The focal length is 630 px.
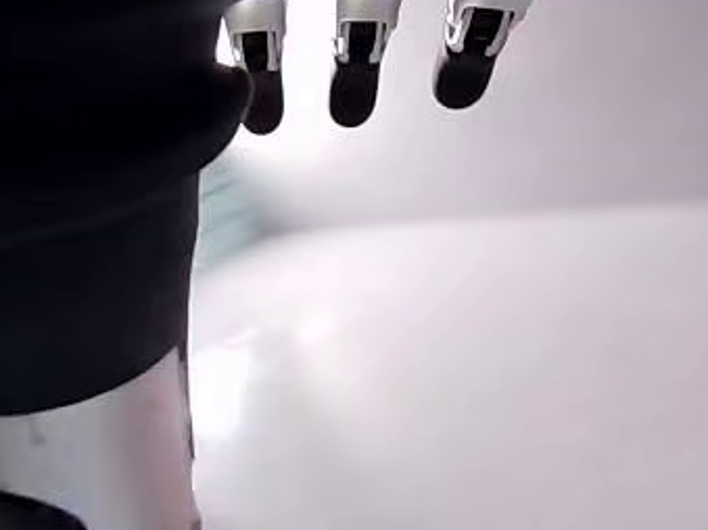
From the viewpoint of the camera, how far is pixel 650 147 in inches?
41.86

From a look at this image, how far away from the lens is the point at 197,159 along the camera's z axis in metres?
0.075

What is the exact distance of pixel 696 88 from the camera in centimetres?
98.3

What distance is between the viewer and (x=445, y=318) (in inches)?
39.28

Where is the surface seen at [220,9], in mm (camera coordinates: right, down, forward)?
(-14, -28, 67)

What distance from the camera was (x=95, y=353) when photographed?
0.302 ft

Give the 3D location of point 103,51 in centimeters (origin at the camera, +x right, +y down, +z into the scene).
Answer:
(-2.5, -2.2, 6.0)

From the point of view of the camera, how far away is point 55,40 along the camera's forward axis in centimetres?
5.6

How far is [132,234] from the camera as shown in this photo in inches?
3.15

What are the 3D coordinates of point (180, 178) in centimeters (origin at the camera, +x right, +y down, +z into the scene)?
(-2.1, -1.1, 7.6)

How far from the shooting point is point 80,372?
0.095 m

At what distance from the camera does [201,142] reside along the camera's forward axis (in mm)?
74
